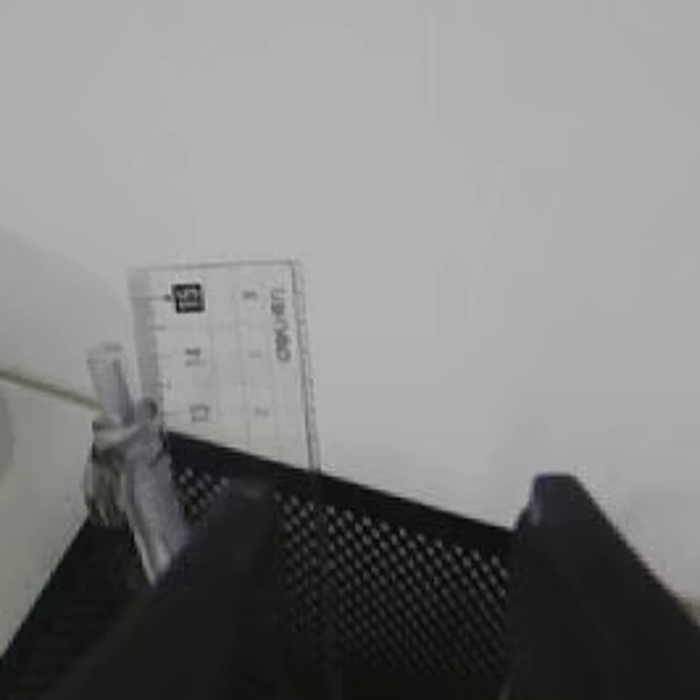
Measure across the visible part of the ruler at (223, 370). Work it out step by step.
Actual size ≈ 3.0 cm
Edges: (214, 265), (231, 445)
Size in the image = sqrt((231 - 214)^2 + (445 - 265)^2) = 181 px
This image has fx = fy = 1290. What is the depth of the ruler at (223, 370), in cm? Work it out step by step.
Depth = focal length * actual size / size in the image = 1290 * 3.0 / 181 = 21.4 cm
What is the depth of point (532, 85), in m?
0.471
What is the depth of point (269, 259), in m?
0.404
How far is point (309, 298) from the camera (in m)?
0.392
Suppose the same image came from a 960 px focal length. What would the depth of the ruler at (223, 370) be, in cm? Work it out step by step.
Depth = focal length * actual size / size in the image = 960 * 3.0 / 181 = 15.9 cm
